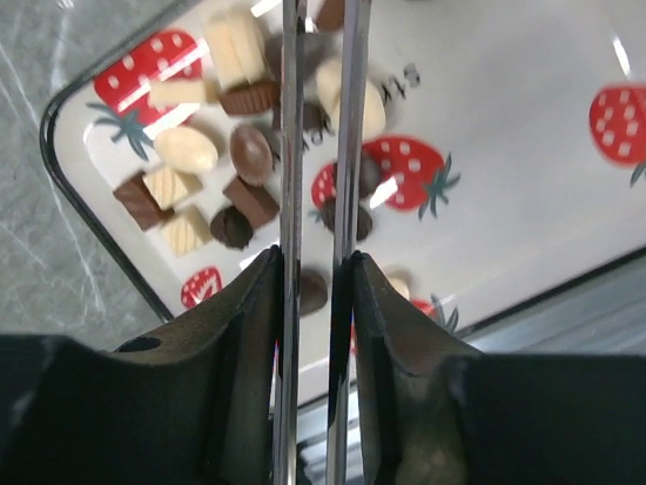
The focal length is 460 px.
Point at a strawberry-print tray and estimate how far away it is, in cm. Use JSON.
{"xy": [543, 150], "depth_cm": 27.4}
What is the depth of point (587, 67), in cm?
25.8
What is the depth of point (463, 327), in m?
0.309
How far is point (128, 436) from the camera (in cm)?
4.6
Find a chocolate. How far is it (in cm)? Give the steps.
Position in the image: (133, 194)
Edges: (126, 181), (158, 222)
Size in pixels = √((158 - 126)² + (222 - 181)²) = 52 px
Actual size ≈ 3.3 cm
Distance = focal length × actual size / size in pixels = 460 × 3.3 / 52 = 29.2 cm
